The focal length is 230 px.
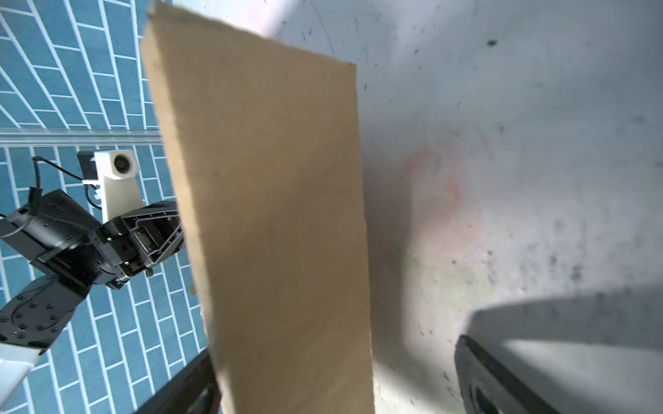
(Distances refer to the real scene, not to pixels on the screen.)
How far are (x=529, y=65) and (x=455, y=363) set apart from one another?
105 mm

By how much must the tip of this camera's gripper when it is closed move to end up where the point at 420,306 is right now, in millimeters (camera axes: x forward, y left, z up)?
(21, -42, 9)

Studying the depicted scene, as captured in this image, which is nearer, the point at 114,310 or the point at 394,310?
the point at 394,310

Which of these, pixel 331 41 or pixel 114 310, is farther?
pixel 114 310

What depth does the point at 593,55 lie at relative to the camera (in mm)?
60

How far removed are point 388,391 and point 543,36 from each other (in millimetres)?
171

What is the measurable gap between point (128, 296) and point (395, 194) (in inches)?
33.77

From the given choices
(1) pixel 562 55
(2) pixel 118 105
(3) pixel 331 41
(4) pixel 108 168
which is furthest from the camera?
(2) pixel 118 105

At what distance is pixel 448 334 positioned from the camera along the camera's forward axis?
10.6 cm

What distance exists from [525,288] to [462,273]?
2.1cm

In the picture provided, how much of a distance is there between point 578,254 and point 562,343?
0.095 feet

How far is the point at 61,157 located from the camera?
64.1 centimetres

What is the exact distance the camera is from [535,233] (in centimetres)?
7.6

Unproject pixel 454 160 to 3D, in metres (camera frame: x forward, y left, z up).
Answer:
(0.090, -0.045, 0.021)

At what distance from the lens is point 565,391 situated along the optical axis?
77mm

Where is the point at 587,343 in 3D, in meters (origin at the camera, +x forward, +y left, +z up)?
(0.071, -0.076, -0.036)

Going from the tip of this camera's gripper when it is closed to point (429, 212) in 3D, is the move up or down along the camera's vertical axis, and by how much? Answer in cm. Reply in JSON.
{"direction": "up", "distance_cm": 5.2}

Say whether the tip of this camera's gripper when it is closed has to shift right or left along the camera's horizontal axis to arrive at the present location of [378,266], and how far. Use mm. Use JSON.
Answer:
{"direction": "right", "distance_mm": 24}

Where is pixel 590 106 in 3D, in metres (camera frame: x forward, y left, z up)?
(0.062, -0.067, 0.028)

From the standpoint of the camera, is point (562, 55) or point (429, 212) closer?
point (562, 55)

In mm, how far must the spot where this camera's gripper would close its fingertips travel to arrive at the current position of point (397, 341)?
53

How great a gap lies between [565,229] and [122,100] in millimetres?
849

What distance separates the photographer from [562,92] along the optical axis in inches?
2.57

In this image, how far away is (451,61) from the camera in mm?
85

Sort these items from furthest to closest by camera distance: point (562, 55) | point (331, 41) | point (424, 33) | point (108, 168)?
point (108, 168) → point (331, 41) → point (424, 33) → point (562, 55)

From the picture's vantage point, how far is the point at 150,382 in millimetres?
657

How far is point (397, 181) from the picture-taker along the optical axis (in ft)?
0.366
